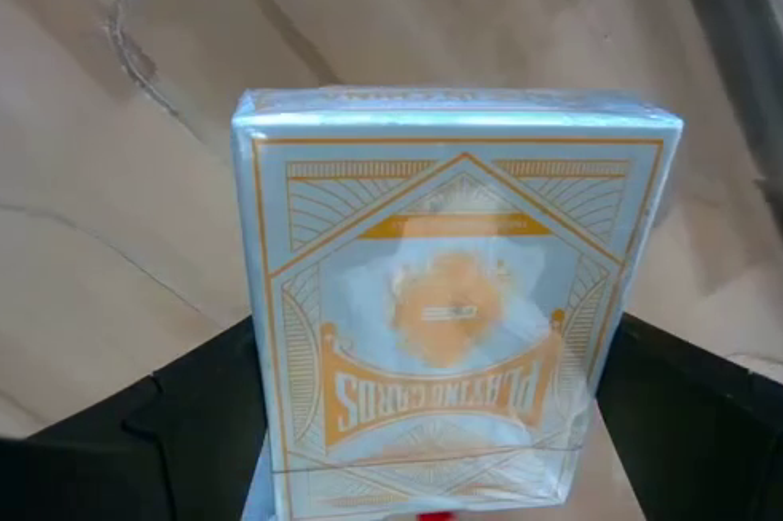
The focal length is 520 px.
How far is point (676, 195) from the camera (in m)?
0.245
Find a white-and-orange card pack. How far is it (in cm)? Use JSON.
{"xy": [448, 204], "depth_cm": 7.7}
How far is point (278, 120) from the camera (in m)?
0.069
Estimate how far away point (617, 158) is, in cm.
7.6
